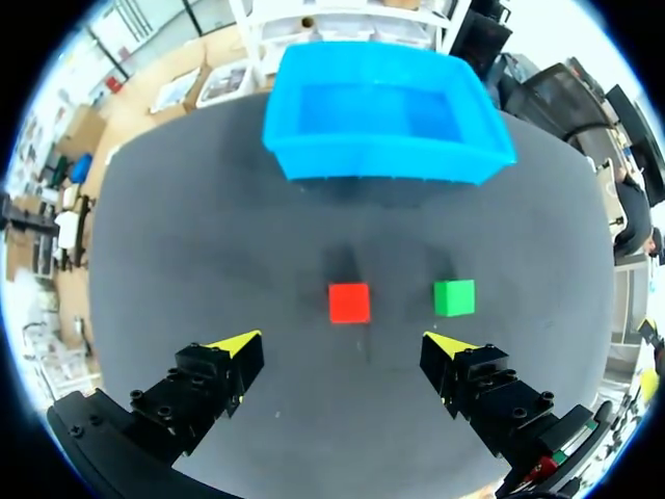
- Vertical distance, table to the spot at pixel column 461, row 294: 2.8 cm
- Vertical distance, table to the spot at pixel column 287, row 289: 0.0 cm
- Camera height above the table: 20.0 cm
